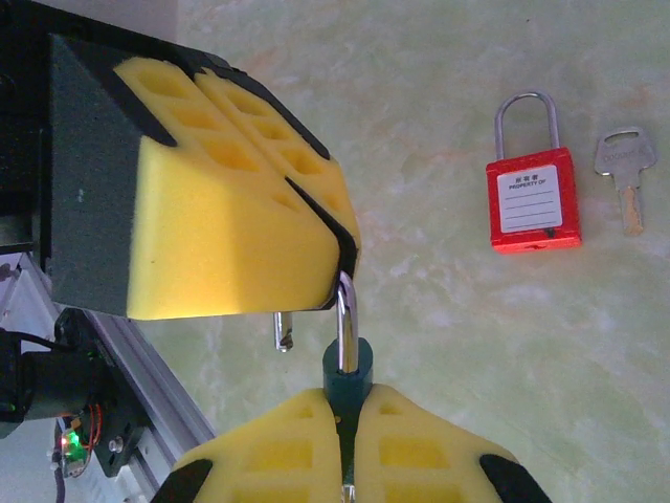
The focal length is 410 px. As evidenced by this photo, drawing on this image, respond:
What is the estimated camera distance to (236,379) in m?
0.311

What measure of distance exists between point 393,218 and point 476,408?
0.119 meters

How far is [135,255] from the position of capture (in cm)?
7.3

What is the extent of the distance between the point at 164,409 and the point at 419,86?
33.1cm

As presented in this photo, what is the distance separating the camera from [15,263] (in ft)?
2.010

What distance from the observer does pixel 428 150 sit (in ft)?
0.835

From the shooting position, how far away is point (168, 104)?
0.080m

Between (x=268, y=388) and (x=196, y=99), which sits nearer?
(x=196, y=99)

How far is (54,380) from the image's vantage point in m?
0.372

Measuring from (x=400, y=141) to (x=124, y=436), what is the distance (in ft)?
1.138

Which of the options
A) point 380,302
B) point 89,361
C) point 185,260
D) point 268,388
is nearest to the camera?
point 185,260

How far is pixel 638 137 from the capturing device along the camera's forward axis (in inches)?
7.51

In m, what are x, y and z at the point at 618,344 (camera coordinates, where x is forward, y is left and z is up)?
(0.181, -0.126, -0.041)

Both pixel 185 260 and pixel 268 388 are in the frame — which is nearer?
pixel 185 260

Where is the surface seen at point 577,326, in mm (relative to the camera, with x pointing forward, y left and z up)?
(192, -113, -35)

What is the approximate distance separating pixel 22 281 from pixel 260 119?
2.189 feet

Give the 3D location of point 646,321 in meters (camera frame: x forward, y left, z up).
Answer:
(0.177, -0.136, -0.030)

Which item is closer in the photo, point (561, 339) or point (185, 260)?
point (185, 260)

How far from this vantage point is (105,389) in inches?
15.41

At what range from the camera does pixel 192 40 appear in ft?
1.465

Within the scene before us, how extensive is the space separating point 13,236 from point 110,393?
0.336 m

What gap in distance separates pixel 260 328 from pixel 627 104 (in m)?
0.262

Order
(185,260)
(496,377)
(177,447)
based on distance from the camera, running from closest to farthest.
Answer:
1. (185,260)
2. (496,377)
3. (177,447)
